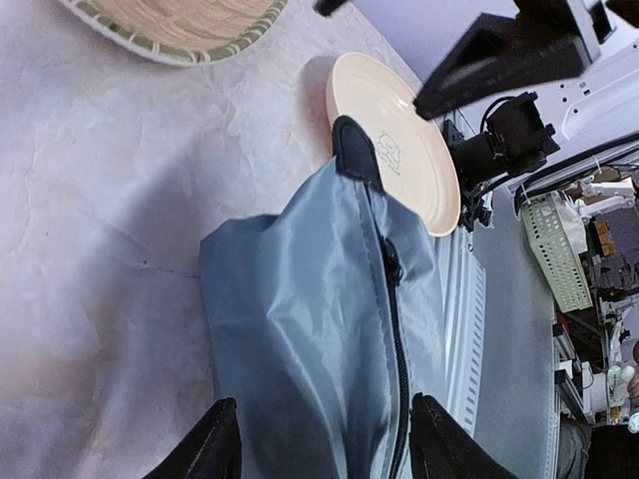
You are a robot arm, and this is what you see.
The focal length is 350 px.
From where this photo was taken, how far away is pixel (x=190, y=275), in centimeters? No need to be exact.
17
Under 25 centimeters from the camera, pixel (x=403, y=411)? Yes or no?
yes
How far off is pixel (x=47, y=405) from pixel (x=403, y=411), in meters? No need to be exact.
0.13
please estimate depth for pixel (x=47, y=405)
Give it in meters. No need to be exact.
0.10
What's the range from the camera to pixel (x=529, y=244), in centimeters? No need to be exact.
64
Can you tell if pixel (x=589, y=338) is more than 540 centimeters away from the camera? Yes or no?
no
